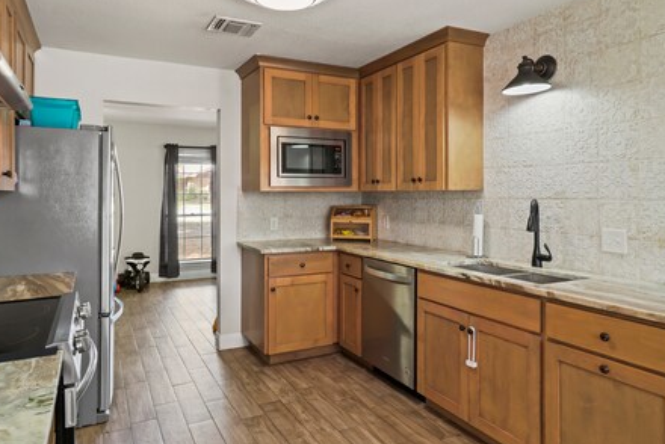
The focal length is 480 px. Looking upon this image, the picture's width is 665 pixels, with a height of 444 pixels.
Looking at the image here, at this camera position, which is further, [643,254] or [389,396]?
[389,396]

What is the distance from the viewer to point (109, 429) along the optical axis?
107 inches

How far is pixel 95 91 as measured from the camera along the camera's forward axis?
139 inches

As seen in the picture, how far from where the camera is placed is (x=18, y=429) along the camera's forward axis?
93 cm

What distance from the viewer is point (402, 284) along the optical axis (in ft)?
10.3

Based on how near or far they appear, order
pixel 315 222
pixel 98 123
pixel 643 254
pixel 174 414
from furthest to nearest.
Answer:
pixel 315 222, pixel 98 123, pixel 174 414, pixel 643 254

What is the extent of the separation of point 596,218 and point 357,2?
173 centimetres

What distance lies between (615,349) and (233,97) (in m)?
3.30

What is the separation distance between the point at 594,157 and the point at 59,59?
3.60m

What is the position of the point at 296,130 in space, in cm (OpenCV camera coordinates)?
(-29, -75, 383)

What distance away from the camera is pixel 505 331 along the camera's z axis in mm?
2406

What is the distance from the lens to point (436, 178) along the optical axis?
323 cm

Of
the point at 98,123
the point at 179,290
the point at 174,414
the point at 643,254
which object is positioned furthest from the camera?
the point at 179,290

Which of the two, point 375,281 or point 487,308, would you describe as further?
point 375,281

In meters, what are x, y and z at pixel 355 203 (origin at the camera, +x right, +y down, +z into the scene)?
(0.22, -0.19, 4.60)

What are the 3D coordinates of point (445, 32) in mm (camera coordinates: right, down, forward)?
(728, -1231, 3044)

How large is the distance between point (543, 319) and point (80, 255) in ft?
7.86

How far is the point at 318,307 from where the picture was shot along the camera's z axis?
3.84 meters

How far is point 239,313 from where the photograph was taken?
13.7 ft

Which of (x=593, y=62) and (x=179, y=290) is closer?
(x=593, y=62)

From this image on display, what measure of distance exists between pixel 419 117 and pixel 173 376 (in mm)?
2572

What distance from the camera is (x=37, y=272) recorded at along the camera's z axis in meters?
2.52

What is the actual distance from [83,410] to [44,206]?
3.87 feet
